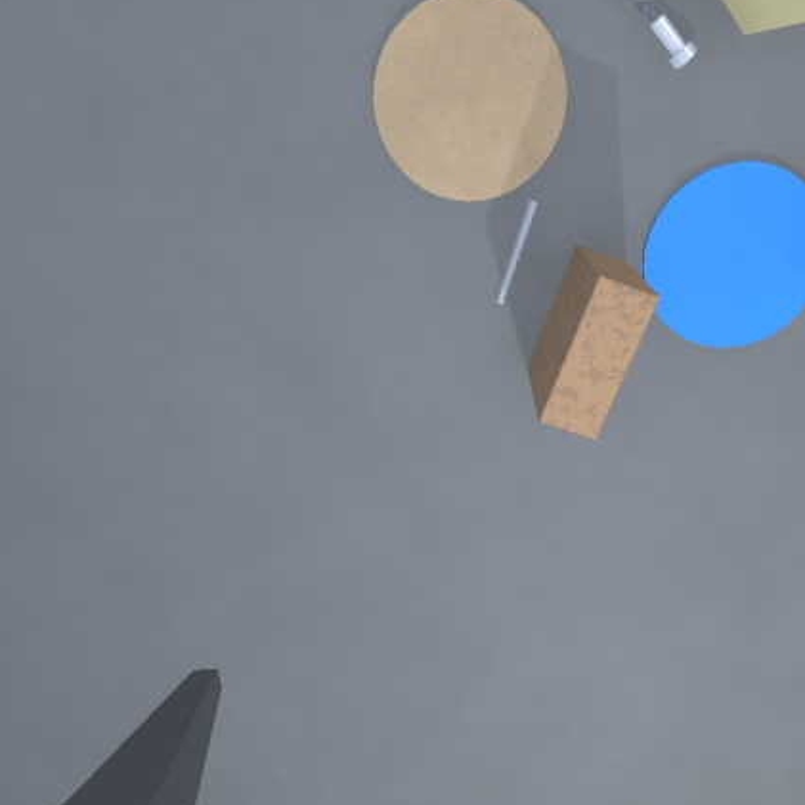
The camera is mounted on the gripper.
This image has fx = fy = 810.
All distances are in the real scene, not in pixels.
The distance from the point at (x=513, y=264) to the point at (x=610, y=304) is 0.088 meters.
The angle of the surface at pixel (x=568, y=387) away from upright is 89 deg.
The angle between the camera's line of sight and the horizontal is 70 deg.
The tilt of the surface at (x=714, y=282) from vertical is 90 deg.
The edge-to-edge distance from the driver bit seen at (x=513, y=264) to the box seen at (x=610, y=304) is 0.025 meters.
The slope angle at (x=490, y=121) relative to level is 0 deg.
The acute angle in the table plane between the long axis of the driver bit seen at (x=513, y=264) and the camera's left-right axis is 74 deg.
